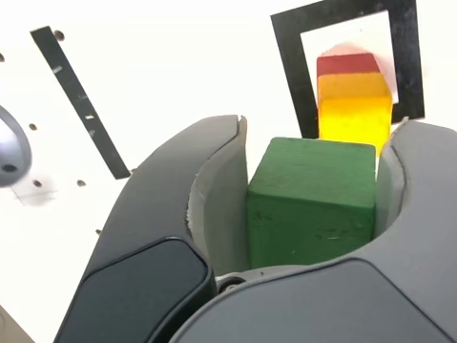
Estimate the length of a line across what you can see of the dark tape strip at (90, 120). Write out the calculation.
Real span ≈ 14.9 cm
Endpoints: (39, 29), (122, 178)
Span in pixels = √((122 − 39)² + (178 − 29)²) = 171 px
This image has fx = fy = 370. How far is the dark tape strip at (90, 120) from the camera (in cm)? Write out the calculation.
Depth = focal length × real span / span in pixels = 370 × 14.9 / 171 = 32.2 cm
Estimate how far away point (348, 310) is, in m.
0.055
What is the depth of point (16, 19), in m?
0.297
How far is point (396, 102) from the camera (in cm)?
28.8
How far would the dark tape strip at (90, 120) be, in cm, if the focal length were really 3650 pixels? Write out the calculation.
Depth = focal length × real span / span in pixels = 3650 × 14.9 / 171 = 318.0 cm
